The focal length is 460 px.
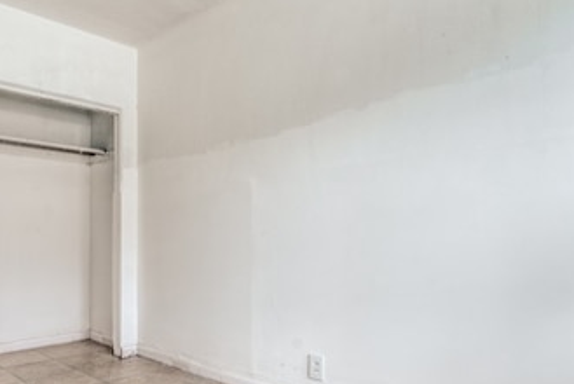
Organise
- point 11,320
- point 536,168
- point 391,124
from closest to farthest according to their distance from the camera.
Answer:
1. point 536,168
2. point 391,124
3. point 11,320

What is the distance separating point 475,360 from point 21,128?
4.09m

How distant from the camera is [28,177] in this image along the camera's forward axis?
405 cm

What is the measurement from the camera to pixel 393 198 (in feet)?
8.52

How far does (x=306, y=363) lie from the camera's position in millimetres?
2822

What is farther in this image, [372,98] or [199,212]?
[199,212]

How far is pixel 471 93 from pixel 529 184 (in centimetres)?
49

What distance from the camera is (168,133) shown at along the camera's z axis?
12.5ft

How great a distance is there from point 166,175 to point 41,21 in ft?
4.95

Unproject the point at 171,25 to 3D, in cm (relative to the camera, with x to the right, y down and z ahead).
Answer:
(-96, -132, 379)

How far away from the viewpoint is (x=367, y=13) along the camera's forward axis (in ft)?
9.21

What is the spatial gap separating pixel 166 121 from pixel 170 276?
1294 mm

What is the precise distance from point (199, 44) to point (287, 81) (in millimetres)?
954

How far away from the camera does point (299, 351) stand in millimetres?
2859

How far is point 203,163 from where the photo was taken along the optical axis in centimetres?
351

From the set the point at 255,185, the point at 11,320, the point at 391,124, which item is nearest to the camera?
the point at 391,124

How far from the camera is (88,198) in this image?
4503mm

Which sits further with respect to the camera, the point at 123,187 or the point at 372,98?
the point at 123,187

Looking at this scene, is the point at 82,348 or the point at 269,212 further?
the point at 82,348

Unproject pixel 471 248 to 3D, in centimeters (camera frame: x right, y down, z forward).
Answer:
(82, 28, 236)

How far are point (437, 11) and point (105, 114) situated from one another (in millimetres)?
3120

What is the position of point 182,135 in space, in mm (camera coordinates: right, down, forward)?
(-863, -446, 3697)

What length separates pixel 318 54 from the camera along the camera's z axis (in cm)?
298
